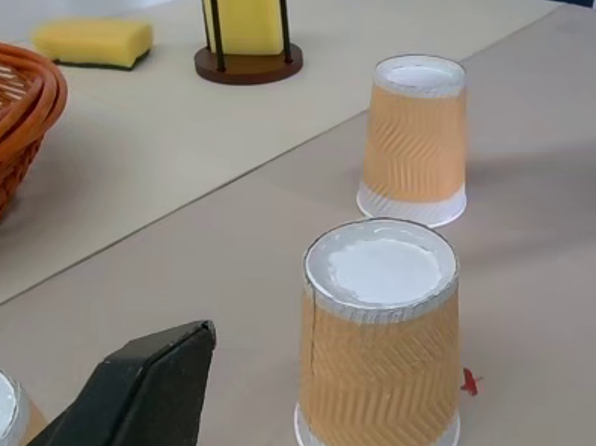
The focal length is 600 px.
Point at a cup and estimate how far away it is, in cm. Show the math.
Pixel: (374, 419)
Edge pixels: (301, 355), (459, 355)
Span in the image = 459 - 301 = 158 px
Actual span ≈ 5.6 cm
Distance = focal length · actual span / span in the image = 600 · 5.6 / 158 = 21.3 cm
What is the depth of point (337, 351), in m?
0.196
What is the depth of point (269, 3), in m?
0.528
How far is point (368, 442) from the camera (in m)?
0.210
